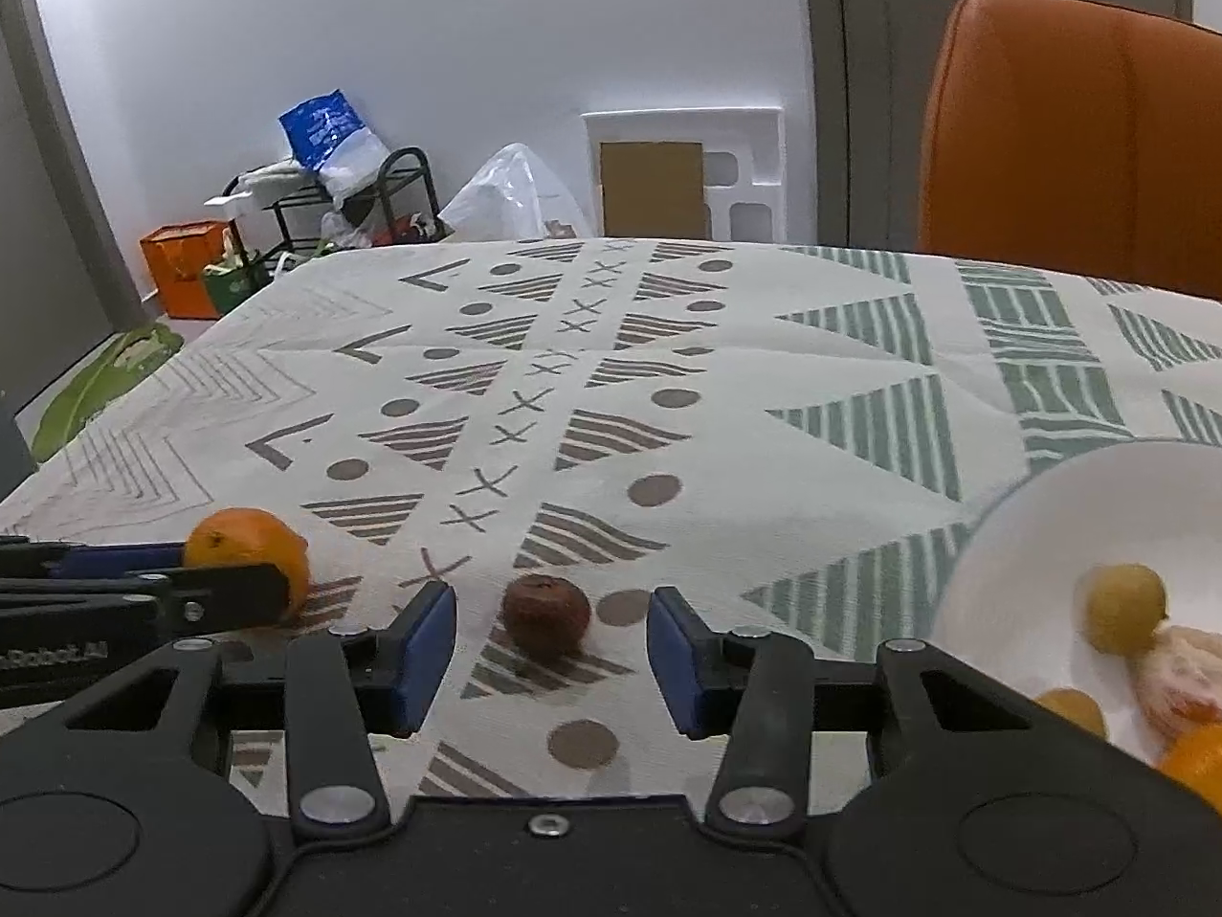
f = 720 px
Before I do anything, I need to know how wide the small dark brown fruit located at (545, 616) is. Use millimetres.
26 mm
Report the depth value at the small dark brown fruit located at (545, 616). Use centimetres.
19.6 cm
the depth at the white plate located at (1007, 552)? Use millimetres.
160 mm
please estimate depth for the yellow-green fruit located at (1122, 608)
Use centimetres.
14.4 cm
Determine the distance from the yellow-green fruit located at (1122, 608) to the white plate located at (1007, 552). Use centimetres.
4.2 cm
